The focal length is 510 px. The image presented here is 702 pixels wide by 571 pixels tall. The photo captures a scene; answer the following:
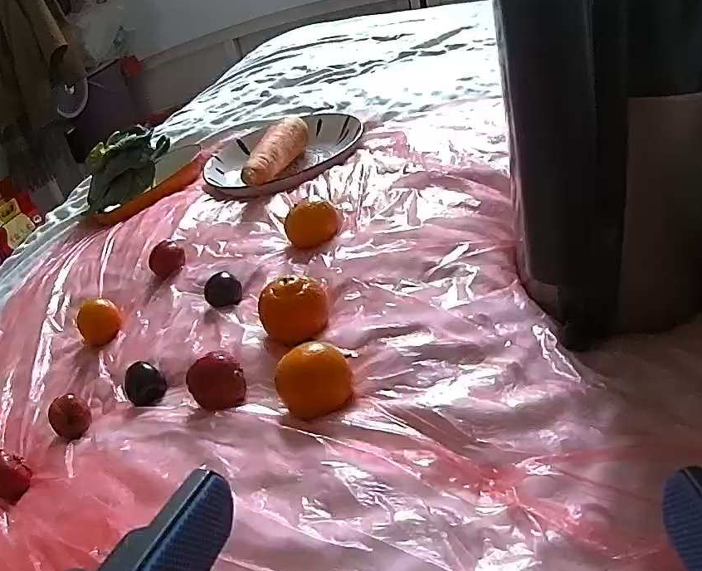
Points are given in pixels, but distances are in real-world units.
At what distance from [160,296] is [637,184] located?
1.161 feet

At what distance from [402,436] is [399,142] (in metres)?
0.34

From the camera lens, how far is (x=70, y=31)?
59.68 inches

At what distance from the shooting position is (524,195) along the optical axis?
189mm

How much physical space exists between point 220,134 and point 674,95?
63.0 centimetres

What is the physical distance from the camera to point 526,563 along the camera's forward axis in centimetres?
15.7

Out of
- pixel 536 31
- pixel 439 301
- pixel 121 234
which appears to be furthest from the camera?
pixel 121 234

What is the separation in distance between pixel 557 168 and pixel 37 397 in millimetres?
387

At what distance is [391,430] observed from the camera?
23.2 cm

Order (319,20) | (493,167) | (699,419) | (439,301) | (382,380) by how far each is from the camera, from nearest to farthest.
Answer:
1. (699,419)
2. (382,380)
3. (439,301)
4. (493,167)
5. (319,20)

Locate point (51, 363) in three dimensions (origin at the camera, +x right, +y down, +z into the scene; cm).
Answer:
(-25.6, 5.8, 37.3)

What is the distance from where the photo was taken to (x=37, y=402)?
0.34 meters

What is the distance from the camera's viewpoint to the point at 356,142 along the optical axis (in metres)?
0.55

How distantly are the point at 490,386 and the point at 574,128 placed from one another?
5.33 inches

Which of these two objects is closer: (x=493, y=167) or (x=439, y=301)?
(x=439, y=301)

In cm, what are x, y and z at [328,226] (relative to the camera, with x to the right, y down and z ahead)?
(-1.8, -4.6, 39.9)

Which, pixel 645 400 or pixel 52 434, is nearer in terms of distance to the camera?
pixel 645 400

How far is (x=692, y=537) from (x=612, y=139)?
0.581ft

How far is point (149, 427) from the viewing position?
28.0cm

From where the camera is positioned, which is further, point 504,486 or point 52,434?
point 52,434

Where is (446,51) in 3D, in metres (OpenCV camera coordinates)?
(0.155, -0.423, 0.837)

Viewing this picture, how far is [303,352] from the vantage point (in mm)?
264

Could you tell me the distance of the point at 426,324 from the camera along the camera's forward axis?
0.29 meters
